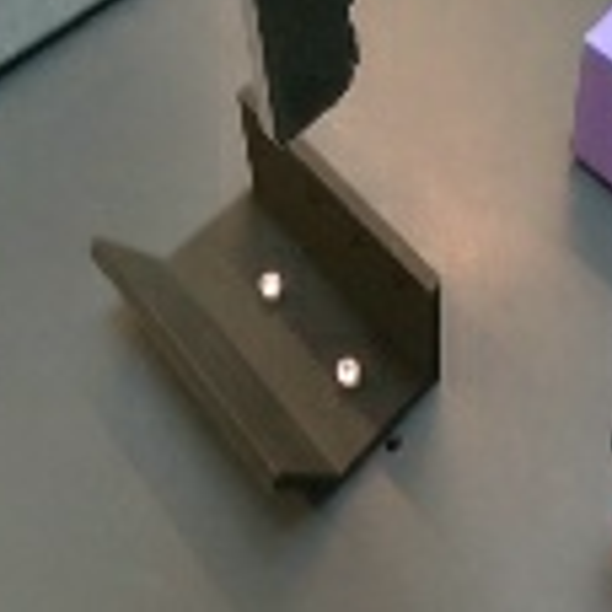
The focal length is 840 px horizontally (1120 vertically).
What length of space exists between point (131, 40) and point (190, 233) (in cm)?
11.8

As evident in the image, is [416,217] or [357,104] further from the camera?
[357,104]

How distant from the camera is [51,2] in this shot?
487mm

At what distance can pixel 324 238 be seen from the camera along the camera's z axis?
0.368 m

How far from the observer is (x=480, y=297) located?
0.371 m

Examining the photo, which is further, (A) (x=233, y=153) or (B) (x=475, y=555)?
(A) (x=233, y=153)

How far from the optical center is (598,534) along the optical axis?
0.309m

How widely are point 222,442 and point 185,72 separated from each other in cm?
18.0

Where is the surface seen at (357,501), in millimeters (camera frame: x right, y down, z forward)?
(20, 58, 330)

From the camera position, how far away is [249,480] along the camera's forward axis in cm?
34.0

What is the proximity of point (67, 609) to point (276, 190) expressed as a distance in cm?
16.1

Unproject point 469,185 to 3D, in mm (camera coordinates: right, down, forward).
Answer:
(80, -44, 405)

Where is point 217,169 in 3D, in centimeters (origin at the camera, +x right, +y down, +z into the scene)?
(-4.2, -5.0, 42.9)

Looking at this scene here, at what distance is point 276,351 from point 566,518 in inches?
5.19

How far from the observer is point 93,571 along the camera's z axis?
1.081 ft

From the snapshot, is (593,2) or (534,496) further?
(593,2)

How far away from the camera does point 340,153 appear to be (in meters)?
0.425

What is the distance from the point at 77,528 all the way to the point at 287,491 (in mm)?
83

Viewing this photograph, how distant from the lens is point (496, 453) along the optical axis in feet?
1.089

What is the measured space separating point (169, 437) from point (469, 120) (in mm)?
192

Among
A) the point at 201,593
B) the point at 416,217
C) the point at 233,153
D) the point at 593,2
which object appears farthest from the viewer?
the point at 593,2

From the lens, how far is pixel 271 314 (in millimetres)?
372

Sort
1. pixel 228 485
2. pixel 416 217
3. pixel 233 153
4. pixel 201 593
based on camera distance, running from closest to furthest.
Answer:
pixel 201 593 < pixel 228 485 < pixel 416 217 < pixel 233 153
